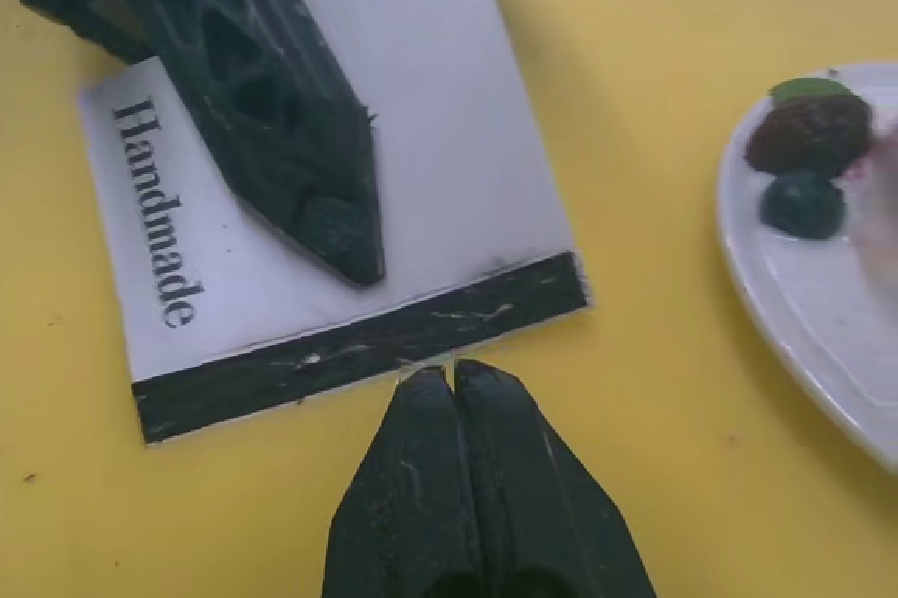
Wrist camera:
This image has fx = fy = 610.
the dark striking strip_width: 1.0 cm
max dimension of the dark striking strip: 8.2 cm
